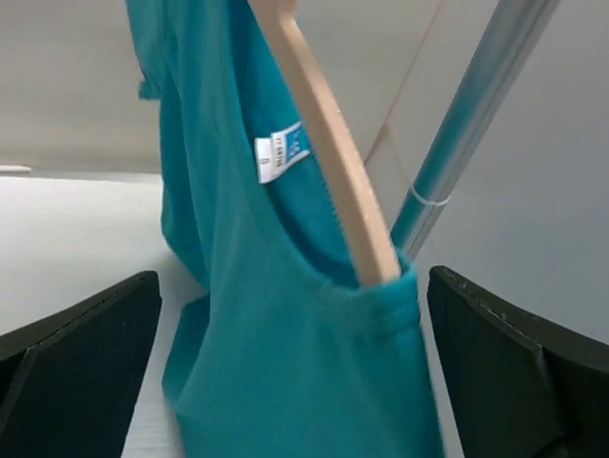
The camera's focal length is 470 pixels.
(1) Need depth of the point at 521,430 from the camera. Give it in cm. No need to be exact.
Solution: Somewhere near 8cm.
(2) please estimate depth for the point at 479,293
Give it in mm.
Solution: Its depth is about 116mm.
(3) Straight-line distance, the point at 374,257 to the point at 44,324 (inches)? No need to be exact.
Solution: ~3in
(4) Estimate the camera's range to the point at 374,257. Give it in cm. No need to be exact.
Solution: Depth: 12cm.
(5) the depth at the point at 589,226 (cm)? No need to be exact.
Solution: I'd say 38cm.
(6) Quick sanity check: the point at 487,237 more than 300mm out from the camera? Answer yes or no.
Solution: yes
